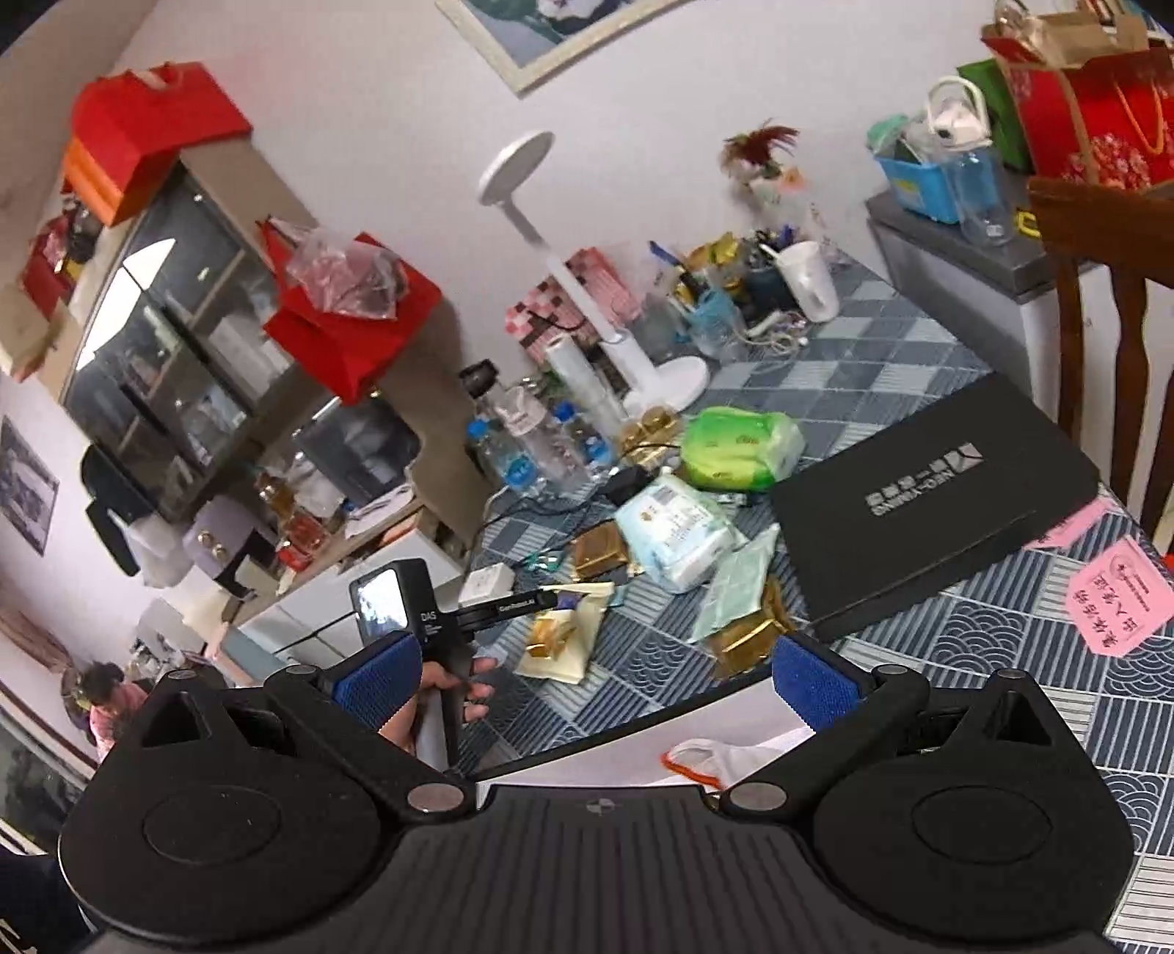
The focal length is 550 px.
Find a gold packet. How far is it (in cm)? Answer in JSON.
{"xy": [743, 641], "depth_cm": 48.4}
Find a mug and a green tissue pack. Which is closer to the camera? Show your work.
Mug: pixel (800, 263), depth ≈ 76.4 cm
Green tissue pack: pixel (731, 448), depth ≈ 63.5 cm
Compare the depths: 63.5 < 76.4
Closer to the camera: green tissue pack
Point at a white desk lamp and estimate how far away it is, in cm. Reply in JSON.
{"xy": [679, 382], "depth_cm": 93.2}
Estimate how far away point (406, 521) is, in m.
1.052
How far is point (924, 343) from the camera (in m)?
0.649
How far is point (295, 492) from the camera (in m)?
1.282
